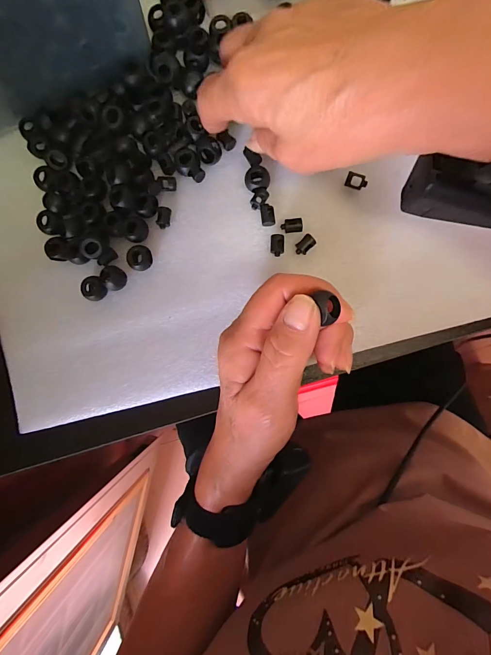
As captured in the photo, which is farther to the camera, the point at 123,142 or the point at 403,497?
the point at 403,497

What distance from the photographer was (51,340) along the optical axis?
0.793 ft

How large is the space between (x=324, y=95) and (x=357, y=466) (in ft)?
0.943

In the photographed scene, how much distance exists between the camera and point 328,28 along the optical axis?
137 millimetres

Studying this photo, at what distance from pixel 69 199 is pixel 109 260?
0.050 metres

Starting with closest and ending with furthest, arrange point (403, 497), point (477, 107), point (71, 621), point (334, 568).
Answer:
point (477, 107) < point (334, 568) < point (403, 497) < point (71, 621)

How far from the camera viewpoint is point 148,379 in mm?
241

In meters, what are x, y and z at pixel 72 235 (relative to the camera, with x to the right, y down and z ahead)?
(-0.122, -0.065, 0.235)

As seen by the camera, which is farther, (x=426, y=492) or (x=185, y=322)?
(x=426, y=492)

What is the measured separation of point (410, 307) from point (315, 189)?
0.347 feet

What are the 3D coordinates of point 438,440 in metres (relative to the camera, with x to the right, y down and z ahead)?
(0.205, 0.120, 0.355)

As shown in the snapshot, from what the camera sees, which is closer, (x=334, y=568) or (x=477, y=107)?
(x=477, y=107)

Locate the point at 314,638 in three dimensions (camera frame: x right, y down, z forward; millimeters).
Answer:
(39, 178, 191)

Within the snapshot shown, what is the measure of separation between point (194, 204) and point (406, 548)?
27.4 centimetres

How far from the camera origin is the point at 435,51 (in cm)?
11.9

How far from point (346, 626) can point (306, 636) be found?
2.4 cm

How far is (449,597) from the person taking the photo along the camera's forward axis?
0.183 m

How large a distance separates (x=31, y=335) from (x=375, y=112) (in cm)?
25.1

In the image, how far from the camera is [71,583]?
1.792ft

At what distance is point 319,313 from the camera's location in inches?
6.24

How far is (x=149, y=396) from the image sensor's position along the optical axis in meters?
0.241

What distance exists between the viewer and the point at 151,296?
0.241 m

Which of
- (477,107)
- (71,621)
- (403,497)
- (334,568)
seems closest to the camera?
(477,107)
